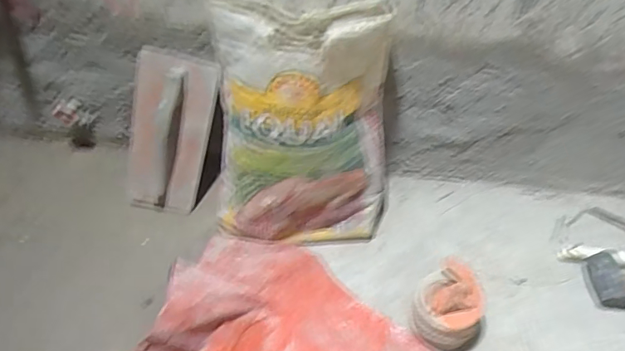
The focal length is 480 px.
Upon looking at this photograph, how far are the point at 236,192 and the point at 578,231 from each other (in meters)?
0.729

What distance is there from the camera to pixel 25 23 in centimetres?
88.7

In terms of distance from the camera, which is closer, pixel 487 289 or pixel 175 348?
pixel 175 348

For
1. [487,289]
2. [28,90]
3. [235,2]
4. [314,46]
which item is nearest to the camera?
[314,46]

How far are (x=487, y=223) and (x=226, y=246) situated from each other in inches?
21.50

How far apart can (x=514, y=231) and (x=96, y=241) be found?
2.855ft

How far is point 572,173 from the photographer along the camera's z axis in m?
1.008

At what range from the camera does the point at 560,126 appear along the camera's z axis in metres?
0.917

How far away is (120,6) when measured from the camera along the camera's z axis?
0.848m

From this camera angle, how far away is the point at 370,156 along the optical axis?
0.910m

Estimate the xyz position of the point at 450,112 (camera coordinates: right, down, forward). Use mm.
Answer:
(272, -125, 933)

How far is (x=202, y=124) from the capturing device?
3.008 ft

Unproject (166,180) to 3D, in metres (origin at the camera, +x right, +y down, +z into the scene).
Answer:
(-0.298, 0.010, 0.986)

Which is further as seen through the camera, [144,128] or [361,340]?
[144,128]

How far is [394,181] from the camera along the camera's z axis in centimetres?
109.0

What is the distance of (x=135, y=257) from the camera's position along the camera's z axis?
3.156 feet

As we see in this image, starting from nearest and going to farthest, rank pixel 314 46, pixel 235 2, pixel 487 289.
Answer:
pixel 314 46 < pixel 235 2 < pixel 487 289

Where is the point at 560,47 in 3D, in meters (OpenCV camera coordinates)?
(0.416, -0.214, 0.785)

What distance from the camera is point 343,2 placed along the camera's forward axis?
2.634ft

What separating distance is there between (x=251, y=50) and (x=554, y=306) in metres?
0.726

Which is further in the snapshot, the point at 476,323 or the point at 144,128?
the point at 144,128

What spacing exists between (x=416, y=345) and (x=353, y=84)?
18.46 inches

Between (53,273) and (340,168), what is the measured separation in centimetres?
61.5
